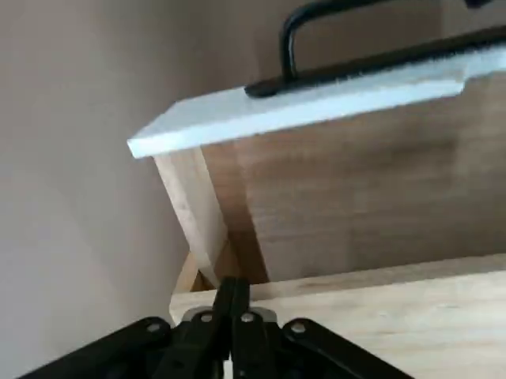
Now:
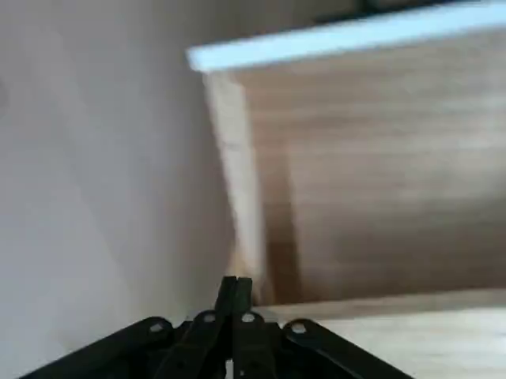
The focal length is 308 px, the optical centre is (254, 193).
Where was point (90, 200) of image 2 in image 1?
[67, 203]
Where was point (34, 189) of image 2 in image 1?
[10, 195]
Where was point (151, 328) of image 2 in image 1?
on the gripper
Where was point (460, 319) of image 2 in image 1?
[405, 292]
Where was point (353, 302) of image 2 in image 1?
[297, 281]
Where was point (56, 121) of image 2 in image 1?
[25, 125]
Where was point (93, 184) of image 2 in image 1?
[68, 186]
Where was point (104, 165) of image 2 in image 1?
[77, 166]
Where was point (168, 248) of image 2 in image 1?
[148, 247]
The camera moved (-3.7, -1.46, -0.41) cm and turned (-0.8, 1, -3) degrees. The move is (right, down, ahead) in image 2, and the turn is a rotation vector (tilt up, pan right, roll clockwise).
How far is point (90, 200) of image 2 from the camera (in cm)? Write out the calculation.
In image 1: (67, 203)
Lens distortion: small
Without the rotation = (67, 203) rotated by (0.8, -1, 3) degrees = (59, 189)
Disparity in x = 59 − 90 = -31 px
Pixels from centre = 59 − 254 = -195 px
Depth = (focal length × move right − pixels from centre × move ahead) / disparity = (308 × (-3.7) − (-195) × (-0.41)) / (-31) = (-1139.6 − 79.95) / (-31) = -1219.55 / (-31) = 39.3 cm
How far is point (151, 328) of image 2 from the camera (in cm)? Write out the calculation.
In image 1: it moves with the camera, so can't triangulate
Depth ≈ 10.1 cm
